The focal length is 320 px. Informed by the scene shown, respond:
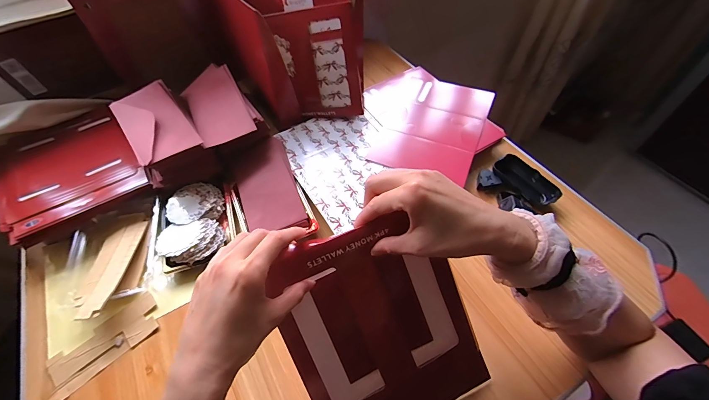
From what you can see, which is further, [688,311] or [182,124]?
[688,311]

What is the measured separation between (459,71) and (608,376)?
129.6 cm

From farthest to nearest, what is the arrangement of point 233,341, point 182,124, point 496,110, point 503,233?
point 496,110 > point 182,124 > point 503,233 > point 233,341

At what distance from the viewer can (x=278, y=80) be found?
55.9 centimetres

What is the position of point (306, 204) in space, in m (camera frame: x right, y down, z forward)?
(-0.079, 0.008, 0.533)

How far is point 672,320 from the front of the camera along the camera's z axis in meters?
0.67

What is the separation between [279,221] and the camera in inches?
20.52

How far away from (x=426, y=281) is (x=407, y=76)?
19.07 inches

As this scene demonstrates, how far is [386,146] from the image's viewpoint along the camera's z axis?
588 millimetres

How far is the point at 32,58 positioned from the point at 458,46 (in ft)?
4.26

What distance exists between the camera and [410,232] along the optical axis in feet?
0.99

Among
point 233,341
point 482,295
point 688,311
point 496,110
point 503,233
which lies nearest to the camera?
point 233,341

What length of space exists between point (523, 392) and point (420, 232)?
0.864 ft

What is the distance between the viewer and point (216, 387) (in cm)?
24.2

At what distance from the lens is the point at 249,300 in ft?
0.85

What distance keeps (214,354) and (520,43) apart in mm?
1507

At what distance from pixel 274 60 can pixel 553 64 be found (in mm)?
1292

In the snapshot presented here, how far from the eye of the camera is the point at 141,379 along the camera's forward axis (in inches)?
16.25

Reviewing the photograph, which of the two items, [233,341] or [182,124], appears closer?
[233,341]

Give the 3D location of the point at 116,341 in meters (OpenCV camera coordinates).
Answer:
(-0.330, 0.196, 0.437)

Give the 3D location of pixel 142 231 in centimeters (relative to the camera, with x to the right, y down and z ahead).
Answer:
(-34.9, 5.1, 52.2)

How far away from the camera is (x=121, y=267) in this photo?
1.538ft

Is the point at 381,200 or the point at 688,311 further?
the point at 688,311
